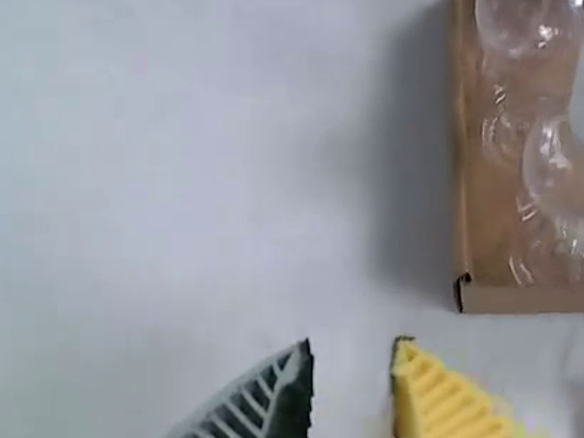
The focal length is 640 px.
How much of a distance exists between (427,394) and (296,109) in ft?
0.65

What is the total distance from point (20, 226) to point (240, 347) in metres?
0.12

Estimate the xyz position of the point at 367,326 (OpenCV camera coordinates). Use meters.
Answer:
(0.029, 0.042, 0.248)

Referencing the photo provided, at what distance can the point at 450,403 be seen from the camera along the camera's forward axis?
11.0 cm

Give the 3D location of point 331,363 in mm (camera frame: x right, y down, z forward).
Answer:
(15, 56, 246)

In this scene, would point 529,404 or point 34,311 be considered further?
point 34,311

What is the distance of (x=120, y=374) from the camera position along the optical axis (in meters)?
0.27

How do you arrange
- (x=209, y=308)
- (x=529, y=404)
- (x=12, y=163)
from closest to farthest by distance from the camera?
(x=529, y=404) → (x=209, y=308) → (x=12, y=163)

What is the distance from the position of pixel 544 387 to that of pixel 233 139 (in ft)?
0.55

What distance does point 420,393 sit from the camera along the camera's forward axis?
0.375 feet

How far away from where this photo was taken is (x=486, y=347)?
23.3 centimetres

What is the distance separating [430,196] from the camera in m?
0.26

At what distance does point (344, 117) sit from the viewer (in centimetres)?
28.6

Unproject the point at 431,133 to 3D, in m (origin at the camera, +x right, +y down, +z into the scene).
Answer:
(0.060, -0.037, 0.272)

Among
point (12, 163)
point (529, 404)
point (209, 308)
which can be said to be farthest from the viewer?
point (12, 163)

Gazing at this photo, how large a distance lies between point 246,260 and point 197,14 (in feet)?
0.43

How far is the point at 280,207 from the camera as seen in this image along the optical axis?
27.8 cm

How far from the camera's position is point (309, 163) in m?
0.28

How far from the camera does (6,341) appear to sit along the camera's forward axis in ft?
0.94

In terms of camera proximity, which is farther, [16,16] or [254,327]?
[16,16]

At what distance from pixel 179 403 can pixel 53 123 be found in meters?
0.15

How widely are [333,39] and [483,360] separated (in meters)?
0.16

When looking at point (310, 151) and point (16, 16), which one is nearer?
point (310, 151)
